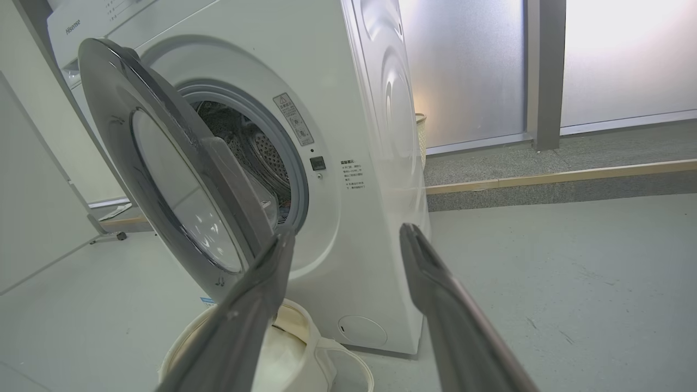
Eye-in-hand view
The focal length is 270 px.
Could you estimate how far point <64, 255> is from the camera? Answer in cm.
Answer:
194.2 centimetres
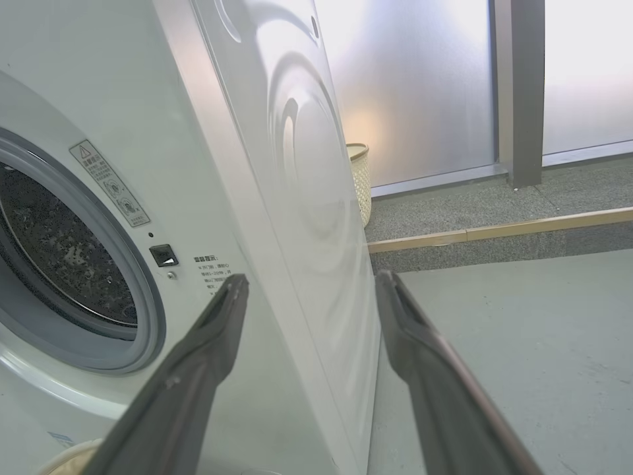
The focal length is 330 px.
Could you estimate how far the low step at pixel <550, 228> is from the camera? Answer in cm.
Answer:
89.1 centimetres
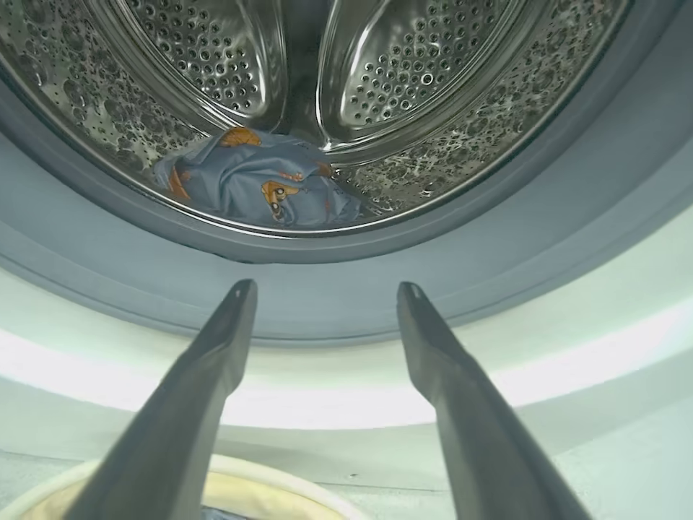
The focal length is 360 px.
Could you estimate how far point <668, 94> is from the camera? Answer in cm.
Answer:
12.0 centimetres
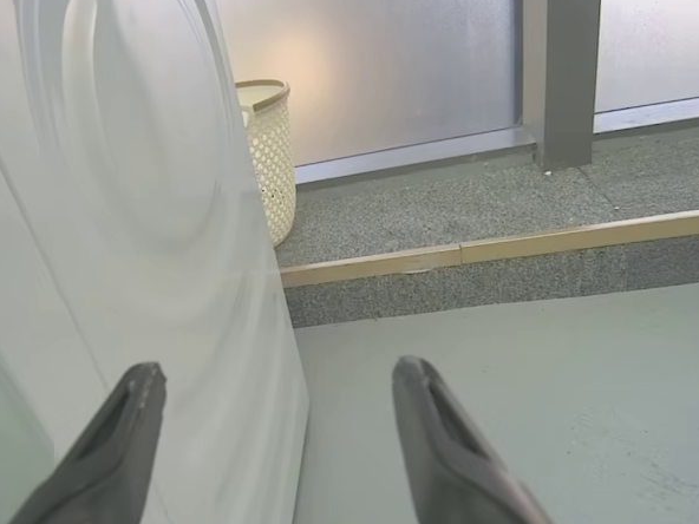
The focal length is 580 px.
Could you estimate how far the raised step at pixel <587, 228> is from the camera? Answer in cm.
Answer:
96.1 centimetres
